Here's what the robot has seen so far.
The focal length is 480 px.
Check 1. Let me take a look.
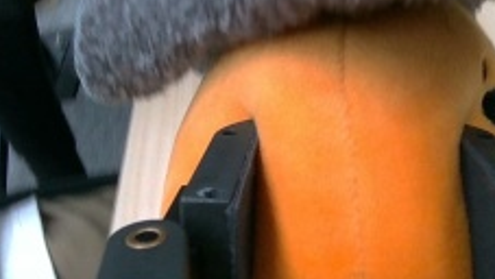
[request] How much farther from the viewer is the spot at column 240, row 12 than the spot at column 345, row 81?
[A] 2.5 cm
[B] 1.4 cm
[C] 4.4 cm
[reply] [A] 2.5 cm
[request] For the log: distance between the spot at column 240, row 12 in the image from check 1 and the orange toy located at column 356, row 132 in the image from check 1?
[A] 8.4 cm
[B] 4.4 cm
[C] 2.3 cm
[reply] [B] 4.4 cm
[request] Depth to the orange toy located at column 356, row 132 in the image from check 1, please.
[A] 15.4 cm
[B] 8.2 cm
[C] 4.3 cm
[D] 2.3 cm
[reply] [B] 8.2 cm
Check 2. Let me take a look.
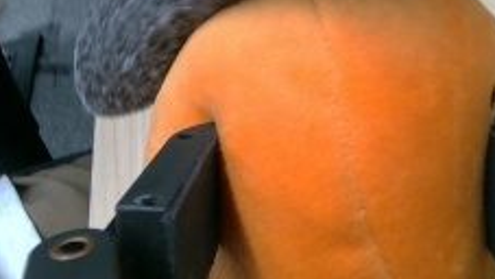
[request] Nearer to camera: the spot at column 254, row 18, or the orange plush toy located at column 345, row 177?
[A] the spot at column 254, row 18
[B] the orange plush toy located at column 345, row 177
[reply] [B] the orange plush toy located at column 345, row 177
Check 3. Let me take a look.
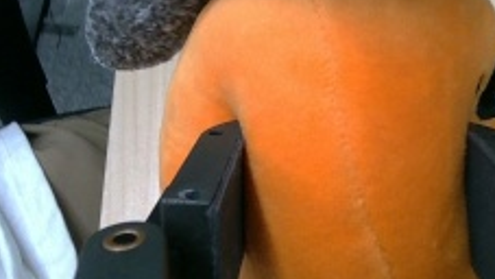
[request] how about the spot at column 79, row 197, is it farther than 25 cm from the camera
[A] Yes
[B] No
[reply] [A] Yes
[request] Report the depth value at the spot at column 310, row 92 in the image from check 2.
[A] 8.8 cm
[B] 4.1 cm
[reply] [A] 8.8 cm
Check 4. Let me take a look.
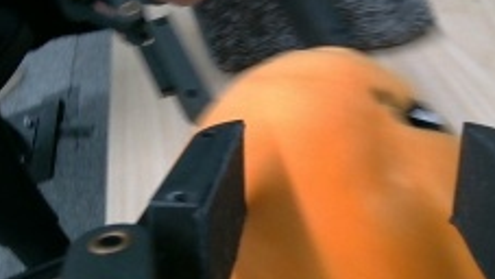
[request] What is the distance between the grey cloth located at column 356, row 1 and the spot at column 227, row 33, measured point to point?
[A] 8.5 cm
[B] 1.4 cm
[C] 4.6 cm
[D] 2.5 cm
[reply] [A] 8.5 cm
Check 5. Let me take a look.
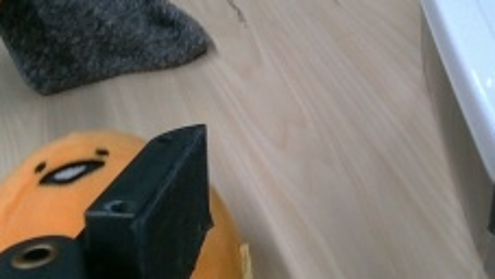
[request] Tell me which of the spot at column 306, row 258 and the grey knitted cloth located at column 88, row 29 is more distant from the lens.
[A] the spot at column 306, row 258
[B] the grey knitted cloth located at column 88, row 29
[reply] [B] the grey knitted cloth located at column 88, row 29
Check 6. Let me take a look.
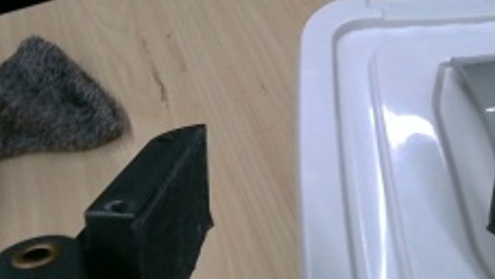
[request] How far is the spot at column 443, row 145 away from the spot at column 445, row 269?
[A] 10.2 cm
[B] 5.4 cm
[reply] [B] 5.4 cm
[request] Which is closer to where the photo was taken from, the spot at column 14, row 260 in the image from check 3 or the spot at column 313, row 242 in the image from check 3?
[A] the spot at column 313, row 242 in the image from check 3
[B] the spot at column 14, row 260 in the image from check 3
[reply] [A] the spot at column 313, row 242 in the image from check 3
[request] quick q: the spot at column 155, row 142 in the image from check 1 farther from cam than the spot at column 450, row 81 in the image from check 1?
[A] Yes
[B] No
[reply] [A] Yes
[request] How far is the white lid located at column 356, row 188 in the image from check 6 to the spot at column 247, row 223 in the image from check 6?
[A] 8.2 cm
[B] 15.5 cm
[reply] [B] 15.5 cm
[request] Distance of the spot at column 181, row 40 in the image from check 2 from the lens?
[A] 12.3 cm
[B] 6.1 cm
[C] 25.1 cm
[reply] [A] 12.3 cm
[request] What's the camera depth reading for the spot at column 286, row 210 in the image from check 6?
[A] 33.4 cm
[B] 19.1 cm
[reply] [A] 33.4 cm
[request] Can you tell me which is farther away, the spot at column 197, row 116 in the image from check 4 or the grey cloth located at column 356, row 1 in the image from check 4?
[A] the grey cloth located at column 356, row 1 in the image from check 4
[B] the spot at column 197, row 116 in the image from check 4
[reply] [A] the grey cloth located at column 356, row 1 in the image from check 4
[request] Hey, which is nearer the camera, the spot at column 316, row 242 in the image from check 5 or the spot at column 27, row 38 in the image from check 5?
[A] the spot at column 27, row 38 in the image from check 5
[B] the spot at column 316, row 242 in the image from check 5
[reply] [B] the spot at column 316, row 242 in the image from check 5
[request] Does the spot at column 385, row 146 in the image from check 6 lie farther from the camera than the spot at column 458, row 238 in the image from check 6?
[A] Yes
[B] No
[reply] [A] Yes
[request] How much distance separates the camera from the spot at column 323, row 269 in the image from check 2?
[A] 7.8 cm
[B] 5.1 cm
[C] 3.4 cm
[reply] [A] 7.8 cm
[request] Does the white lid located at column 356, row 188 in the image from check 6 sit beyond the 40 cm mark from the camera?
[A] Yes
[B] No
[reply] [B] No
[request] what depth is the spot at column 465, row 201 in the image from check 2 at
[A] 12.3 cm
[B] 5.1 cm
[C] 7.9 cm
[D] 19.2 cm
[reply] [C] 7.9 cm
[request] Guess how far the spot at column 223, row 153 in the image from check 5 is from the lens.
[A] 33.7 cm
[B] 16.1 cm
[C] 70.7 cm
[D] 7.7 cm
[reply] [A] 33.7 cm
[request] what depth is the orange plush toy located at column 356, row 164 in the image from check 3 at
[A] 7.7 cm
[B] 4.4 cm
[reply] [A] 7.7 cm
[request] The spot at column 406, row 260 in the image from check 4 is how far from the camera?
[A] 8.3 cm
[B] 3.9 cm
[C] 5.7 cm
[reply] [A] 8.3 cm
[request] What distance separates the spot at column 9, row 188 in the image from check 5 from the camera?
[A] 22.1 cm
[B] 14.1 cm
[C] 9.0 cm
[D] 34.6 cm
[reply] [A] 22.1 cm
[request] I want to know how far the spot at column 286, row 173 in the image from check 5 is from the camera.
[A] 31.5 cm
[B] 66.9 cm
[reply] [A] 31.5 cm
